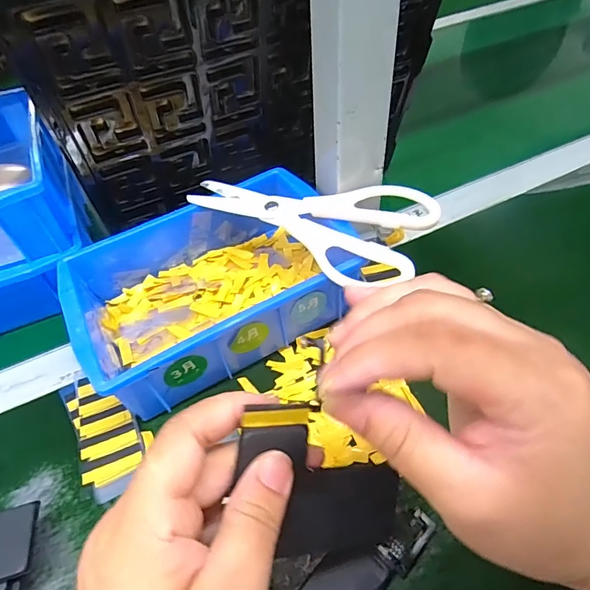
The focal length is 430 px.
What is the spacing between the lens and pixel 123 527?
5.11 inches

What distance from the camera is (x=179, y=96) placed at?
0.30m

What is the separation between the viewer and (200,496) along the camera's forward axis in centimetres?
15.4

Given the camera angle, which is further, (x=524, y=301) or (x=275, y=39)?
(x=524, y=301)

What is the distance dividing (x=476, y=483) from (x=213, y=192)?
0.947 feet

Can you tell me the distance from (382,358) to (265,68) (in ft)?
0.85

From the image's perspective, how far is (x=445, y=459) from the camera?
0.442ft

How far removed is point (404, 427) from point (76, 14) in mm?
262

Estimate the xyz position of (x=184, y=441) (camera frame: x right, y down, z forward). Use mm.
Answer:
(-38, 50, 147)

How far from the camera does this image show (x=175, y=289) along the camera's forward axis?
0.35 meters

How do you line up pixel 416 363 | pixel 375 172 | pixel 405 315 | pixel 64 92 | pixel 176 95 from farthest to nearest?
pixel 375 172 → pixel 176 95 → pixel 64 92 → pixel 405 315 → pixel 416 363

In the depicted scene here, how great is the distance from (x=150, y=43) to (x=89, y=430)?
250mm

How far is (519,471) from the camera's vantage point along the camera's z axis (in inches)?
4.98

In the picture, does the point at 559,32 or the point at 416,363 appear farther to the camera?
the point at 559,32

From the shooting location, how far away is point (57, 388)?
320mm

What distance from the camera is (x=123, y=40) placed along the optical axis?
0.25 m

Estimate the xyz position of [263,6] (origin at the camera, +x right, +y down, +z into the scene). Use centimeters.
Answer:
(-2.0, -18.4, 27.3)

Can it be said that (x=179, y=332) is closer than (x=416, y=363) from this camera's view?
No

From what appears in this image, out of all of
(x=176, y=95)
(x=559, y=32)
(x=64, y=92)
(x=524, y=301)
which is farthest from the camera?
(x=559, y=32)

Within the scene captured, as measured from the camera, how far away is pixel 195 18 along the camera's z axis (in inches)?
10.26

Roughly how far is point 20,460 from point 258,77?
0.31 meters

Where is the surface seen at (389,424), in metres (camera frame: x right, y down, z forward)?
(0.031, 0.042, 0.141)
